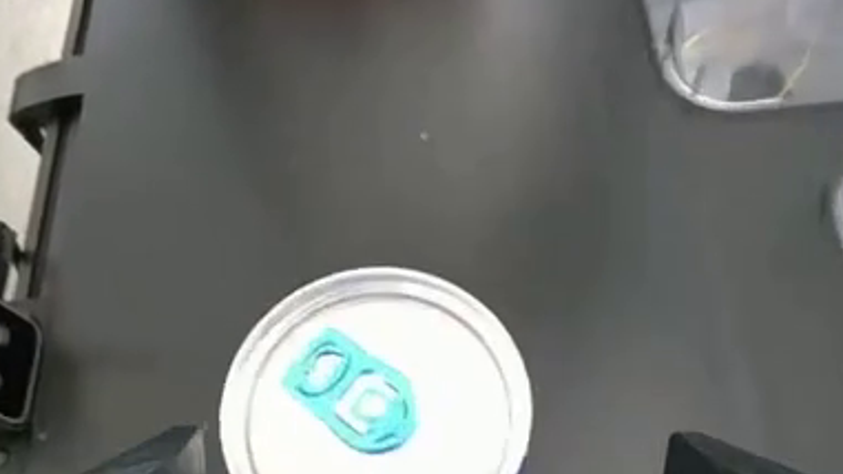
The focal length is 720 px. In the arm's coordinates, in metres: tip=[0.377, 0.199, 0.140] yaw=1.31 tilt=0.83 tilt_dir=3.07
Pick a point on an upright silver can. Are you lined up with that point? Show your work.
Upright silver can: pixel (372, 428)
Going straight down, the gripper lands at: (447, 466)
Error right in the image ~ -0.012 m
Error up in the image ~ 0.007 m
Image right, in the arm's axes = (cos(yaw), sin(yaw)) = (cos(1.31), sin(1.31)) = (0.258, 0.966)
Image up, in the arm's axes = (-sin(yaw), cos(yaw)) = (-0.966, 0.258)
Move = error right * image right + error up * image up = -0.012 * (0.258, 0.966) + 0.007 * (-0.966, 0.258) = (-0.010, -0.010) m
New position = tip + move = (0.377, 0.199) + (-0.010, -0.010) = (0.367, 0.189) m
Length of the move = sqrt((-0.010)**2 + (-0.010)**2) = 0.014 m
Lined up (within 0.02 m)? 0.014 < 0.02, so yes
